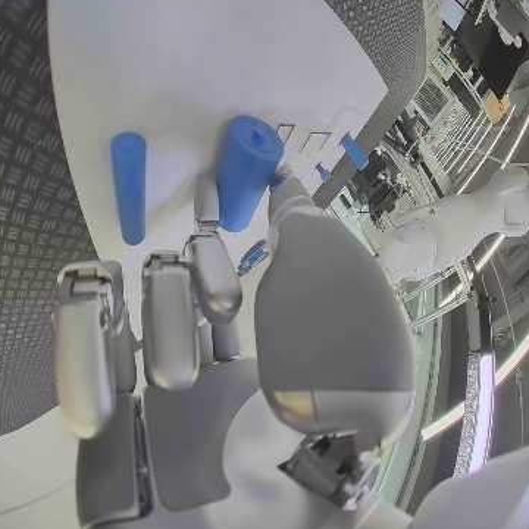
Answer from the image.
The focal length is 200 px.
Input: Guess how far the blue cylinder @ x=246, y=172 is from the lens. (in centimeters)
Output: 11 cm, roughly.
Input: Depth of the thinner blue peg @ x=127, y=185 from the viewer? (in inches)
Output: Roughly 3 in.
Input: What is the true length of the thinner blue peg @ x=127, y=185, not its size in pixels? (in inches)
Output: Best guess, 2 in.
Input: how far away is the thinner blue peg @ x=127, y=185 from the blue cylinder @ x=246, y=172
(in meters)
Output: About 0.06 m apart.
